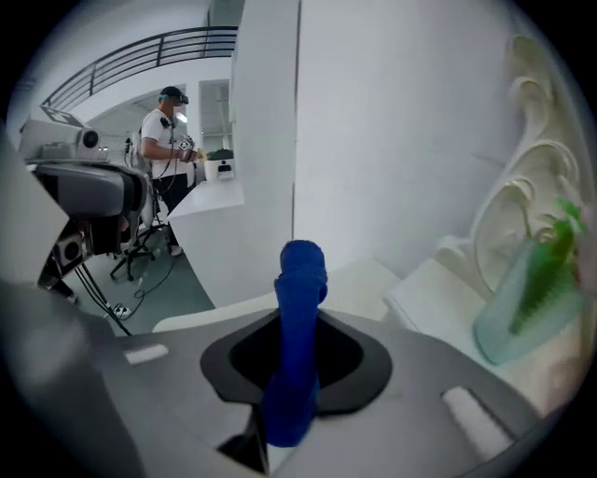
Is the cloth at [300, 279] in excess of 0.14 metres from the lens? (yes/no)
No.
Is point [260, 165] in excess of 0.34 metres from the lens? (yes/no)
Yes.
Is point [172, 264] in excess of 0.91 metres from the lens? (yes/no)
Yes.
